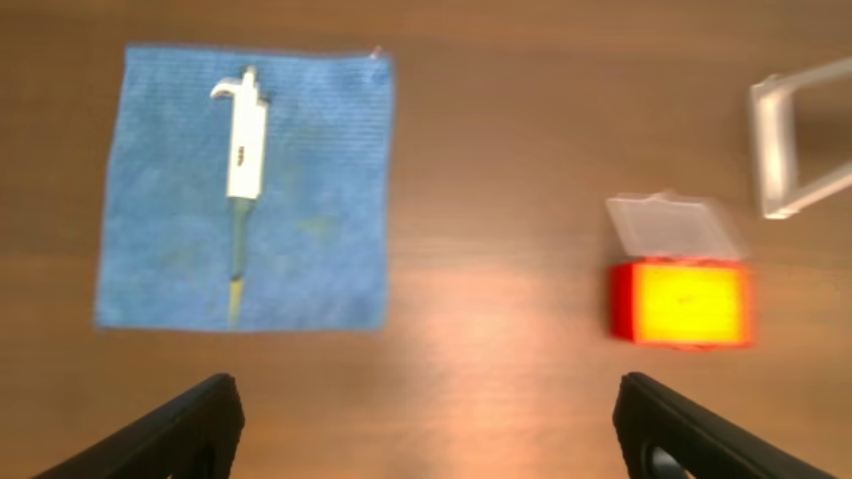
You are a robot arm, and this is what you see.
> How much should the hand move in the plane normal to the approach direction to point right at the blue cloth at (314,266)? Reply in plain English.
The alignment correction needed for the blue cloth at (314,266) in the gripper's own frame is 13.0 cm left and 15.7 cm down.
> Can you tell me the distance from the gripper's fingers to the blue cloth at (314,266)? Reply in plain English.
The blue cloth at (314,266) sits 38.1 cm from the gripper's fingertips.
